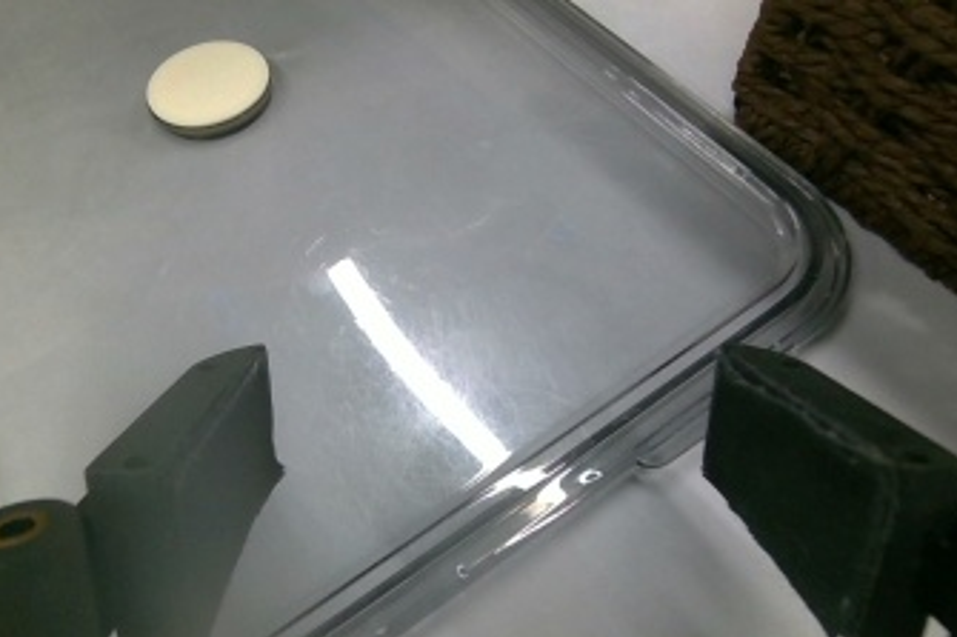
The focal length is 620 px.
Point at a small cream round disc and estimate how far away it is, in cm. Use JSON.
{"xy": [207, 87], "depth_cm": 17.5}
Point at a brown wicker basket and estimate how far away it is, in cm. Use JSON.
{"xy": [889, 87], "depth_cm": 12.3}
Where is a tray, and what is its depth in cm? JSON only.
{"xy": [489, 232], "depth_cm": 14.9}
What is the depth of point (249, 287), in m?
0.147
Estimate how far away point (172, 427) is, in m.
0.071
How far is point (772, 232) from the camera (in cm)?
14.2
